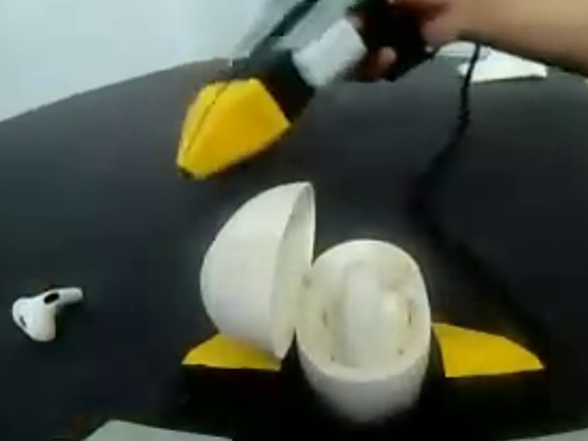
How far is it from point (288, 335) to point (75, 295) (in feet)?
0.37

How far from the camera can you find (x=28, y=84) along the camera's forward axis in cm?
55.1

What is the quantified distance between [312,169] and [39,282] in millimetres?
164

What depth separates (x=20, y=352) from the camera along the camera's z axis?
0.14 m

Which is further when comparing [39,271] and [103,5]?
[103,5]

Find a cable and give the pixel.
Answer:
(463,118)

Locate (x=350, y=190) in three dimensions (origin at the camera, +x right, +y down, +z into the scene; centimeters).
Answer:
(2.9, -1.5, 23.3)

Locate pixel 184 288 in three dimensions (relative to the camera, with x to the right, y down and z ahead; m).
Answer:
(-0.042, 0.027, 0.169)

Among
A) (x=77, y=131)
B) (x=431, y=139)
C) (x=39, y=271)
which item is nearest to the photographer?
(x=39, y=271)

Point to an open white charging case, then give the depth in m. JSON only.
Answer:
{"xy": [363, 329], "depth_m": 0.082}

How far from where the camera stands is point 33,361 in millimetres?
131

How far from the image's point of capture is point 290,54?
21.7 cm

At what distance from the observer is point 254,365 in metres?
0.09

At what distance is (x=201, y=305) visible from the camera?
159 mm

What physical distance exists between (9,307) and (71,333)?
1.52 inches

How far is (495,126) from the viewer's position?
30.2 cm

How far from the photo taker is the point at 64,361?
133 mm

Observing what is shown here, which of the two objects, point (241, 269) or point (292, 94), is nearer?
point (241, 269)

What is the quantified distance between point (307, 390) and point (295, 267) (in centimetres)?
2.5
